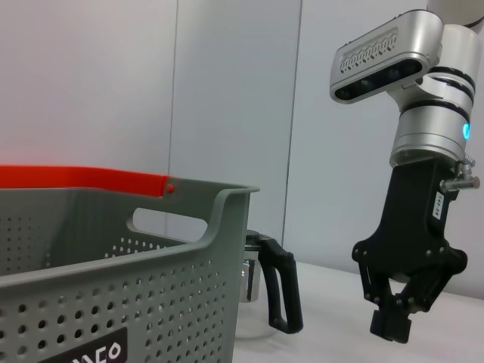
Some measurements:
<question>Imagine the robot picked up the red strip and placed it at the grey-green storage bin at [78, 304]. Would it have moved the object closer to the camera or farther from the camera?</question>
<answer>closer</answer>
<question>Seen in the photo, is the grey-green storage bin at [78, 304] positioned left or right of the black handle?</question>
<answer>left</answer>
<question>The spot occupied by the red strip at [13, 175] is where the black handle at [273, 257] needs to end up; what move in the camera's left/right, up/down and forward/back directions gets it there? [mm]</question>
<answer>265 millimetres to the left, 94 millimetres up, 69 millimetres back</answer>
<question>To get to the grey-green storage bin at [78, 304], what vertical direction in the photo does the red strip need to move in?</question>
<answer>down</answer>
